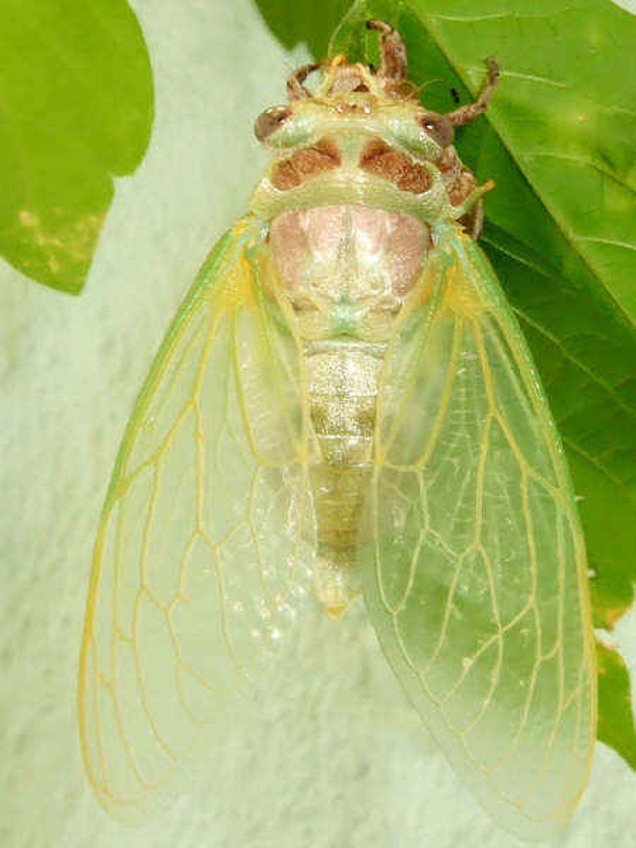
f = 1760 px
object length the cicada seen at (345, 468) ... 46 mm
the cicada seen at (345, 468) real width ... 26 mm
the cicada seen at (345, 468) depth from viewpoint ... 103 mm
